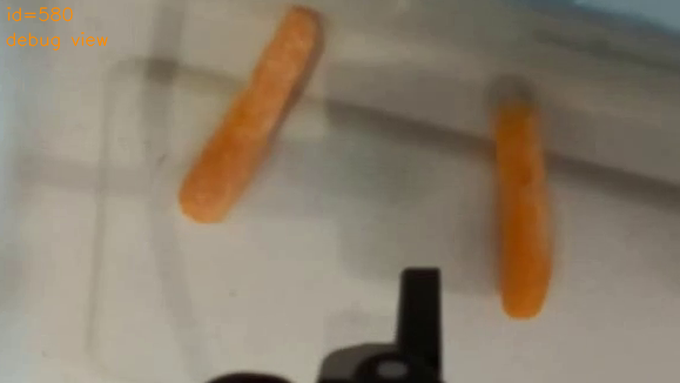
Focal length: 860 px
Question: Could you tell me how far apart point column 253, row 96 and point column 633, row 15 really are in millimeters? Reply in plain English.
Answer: Best guess: 71 millimeters.

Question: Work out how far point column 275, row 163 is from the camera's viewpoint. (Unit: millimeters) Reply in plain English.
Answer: Close to 174 millimeters.

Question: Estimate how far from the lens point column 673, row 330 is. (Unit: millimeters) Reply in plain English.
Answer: Its depth is about 176 millimeters.

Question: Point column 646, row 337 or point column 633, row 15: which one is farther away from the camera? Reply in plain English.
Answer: That would be point column 646, row 337.

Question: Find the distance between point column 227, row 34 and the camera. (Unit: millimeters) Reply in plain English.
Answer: Estimated at 164 millimeters.

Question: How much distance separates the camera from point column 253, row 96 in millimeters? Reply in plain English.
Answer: The depth is 161 millimeters.

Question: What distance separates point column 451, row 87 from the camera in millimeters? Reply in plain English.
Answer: 162 millimeters or so.

